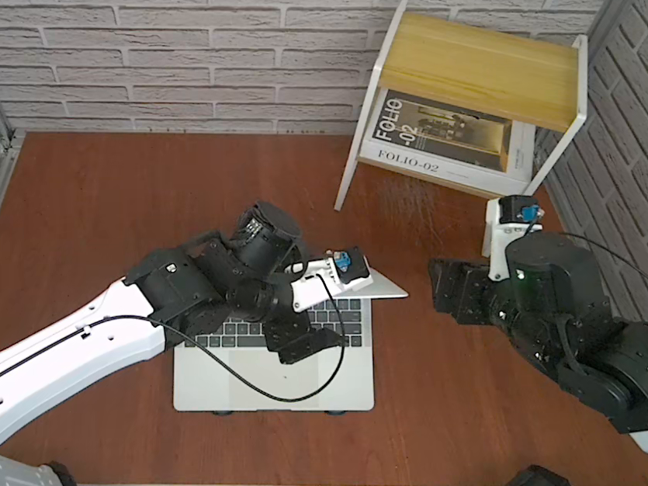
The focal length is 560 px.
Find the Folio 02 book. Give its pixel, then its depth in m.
(413, 130), 0.962 m
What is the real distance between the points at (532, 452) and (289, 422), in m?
0.359
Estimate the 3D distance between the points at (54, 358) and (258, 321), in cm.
22.8
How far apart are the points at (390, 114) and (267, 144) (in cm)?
31.5
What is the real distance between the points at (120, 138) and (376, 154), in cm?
57.0
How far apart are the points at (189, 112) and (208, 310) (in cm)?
77.9
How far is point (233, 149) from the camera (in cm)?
121.1
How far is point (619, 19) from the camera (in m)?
0.999
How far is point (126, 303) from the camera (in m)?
0.488
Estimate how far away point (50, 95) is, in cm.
118.5
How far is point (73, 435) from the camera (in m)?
0.838
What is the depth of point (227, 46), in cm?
109.1
